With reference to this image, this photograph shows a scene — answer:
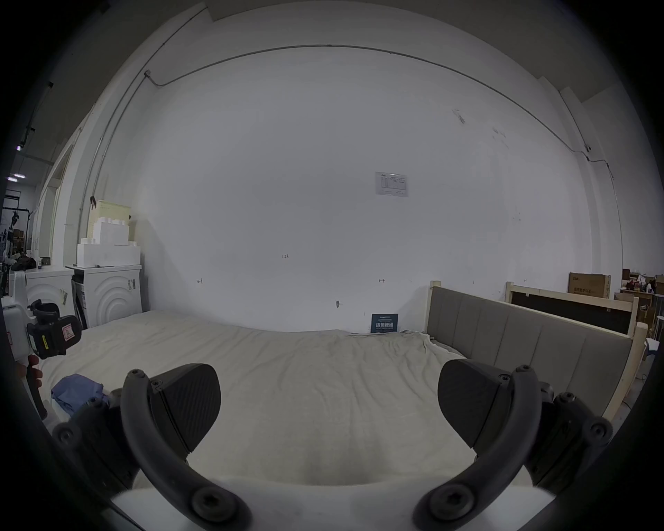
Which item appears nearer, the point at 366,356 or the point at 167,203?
the point at 366,356

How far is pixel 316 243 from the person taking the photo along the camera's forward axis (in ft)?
3.951

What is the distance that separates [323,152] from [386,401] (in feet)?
4.573

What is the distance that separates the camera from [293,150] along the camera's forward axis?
1.183 meters

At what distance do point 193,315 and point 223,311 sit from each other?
0.280 meters

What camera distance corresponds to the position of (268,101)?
116.4cm

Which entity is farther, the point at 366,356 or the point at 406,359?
the point at 366,356

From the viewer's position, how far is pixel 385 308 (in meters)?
1.217

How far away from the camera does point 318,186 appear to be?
119.5 centimetres

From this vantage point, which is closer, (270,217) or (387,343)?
(387,343)

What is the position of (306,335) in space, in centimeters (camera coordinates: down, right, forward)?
(40.4, -14.8, 109.9)

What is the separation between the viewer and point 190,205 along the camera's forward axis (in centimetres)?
118.2

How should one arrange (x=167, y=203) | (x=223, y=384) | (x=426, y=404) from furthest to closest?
(x=167, y=203)
(x=223, y=384)
(x=426, y=404)

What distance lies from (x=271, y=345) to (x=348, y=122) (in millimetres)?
1533

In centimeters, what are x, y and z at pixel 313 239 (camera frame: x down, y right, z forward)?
(-16.7, -11.6, 120.3)

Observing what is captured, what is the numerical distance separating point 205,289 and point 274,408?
3.492ft

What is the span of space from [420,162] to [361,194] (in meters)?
0.529

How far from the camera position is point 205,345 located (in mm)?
783

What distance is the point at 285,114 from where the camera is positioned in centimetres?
117.1

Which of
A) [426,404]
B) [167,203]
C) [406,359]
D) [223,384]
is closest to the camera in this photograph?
[426,404]

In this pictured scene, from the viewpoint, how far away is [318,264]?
47.52 inches

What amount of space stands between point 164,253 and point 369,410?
170.0 centimetres

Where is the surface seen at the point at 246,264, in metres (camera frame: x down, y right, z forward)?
(-0.012, -0.555, 1.200)
